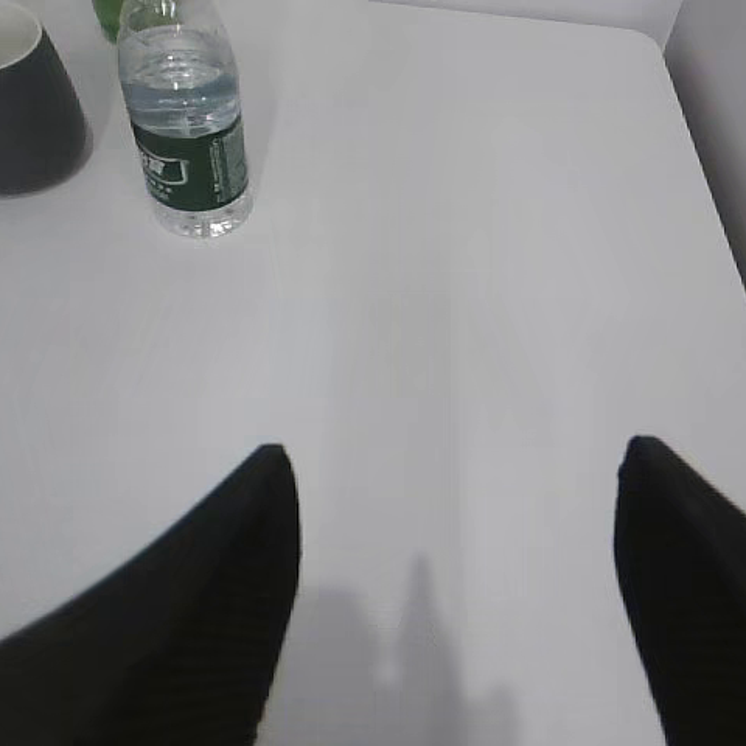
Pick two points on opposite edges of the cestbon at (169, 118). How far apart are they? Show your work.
True span ≈ 5.4 cm
Opposite edges: (130, 125), (241, 106)
Span in the image = √((241 − 130)² + (125 − 106)²) = 113 px
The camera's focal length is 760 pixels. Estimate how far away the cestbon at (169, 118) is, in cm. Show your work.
Distance from the camera = focal length × true span ÷ span in the image = 760 × 5.4 ÷ 113 = 36.3 cm
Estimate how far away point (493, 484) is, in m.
0.380
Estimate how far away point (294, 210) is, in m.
0.474
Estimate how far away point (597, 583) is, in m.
0.356
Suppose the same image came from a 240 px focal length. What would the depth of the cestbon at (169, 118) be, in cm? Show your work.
Distance from the camera = focal length × true span ÷ span in the image = 240 × 5.4 ÷ 113 = 11.5 cm
